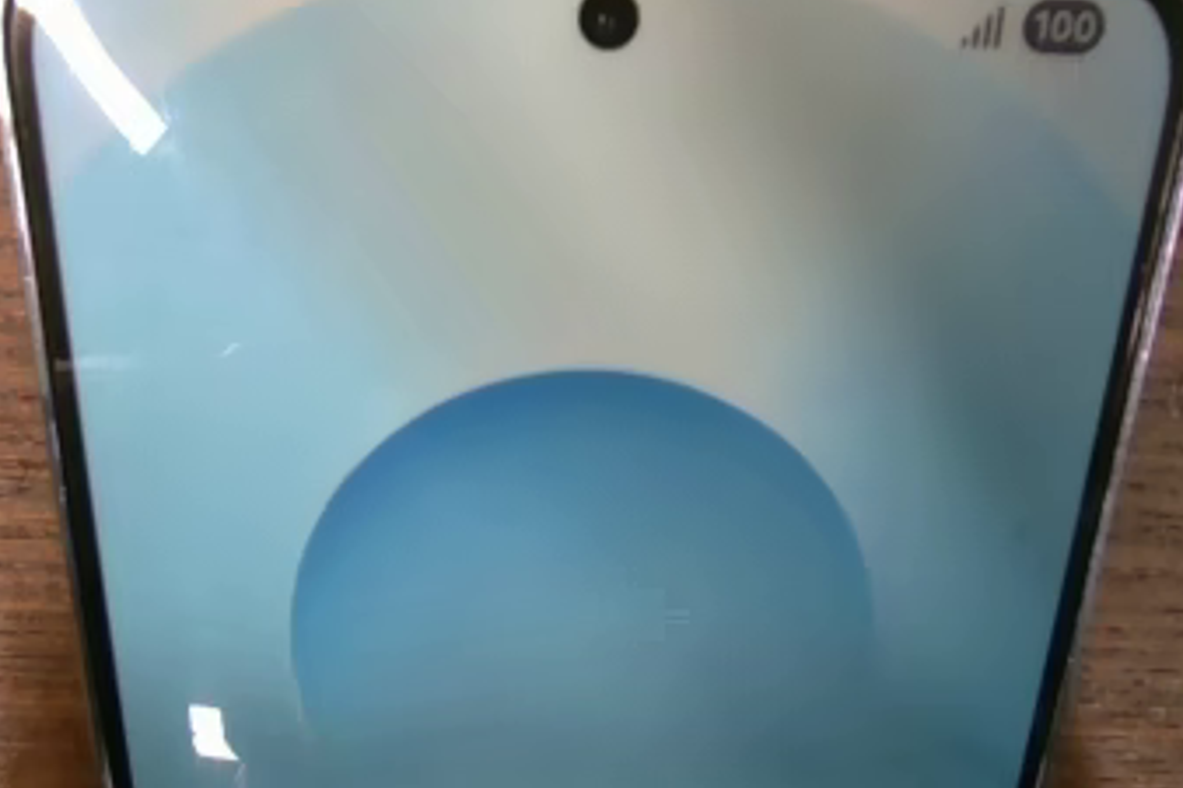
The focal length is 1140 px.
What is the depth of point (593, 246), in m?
0.073
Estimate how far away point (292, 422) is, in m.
0.077
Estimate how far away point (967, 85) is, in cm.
7.1
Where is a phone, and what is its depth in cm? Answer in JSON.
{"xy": [596, 243], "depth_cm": 7.3}
